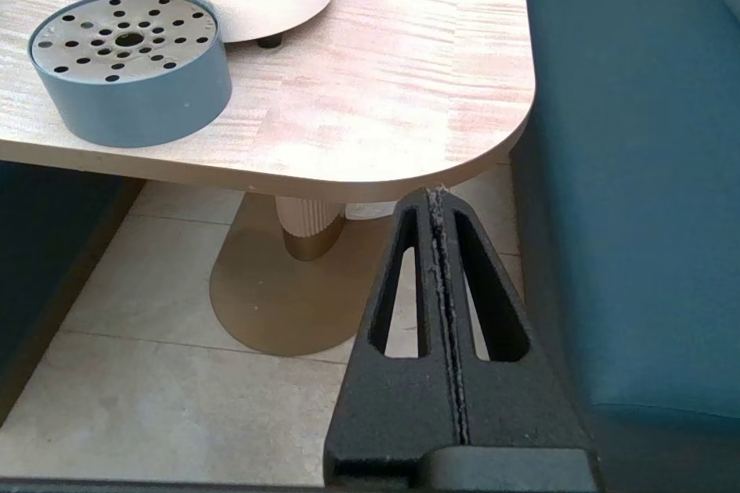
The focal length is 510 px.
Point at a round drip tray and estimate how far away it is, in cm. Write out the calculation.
Location: (131, 66)
Edge pixels: (45, 86), (224, 51)
Size in the image = sqrt((224 - 45)^2 + (86 - 51)^2) = 182 px
Real size: about 11.2 cm
Depth = focal length * real size / size in the image = 510 * 11.2 / 182 = 31.4 cm
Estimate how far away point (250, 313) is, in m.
1.080
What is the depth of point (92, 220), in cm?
108.0
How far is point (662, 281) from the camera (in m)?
0.660
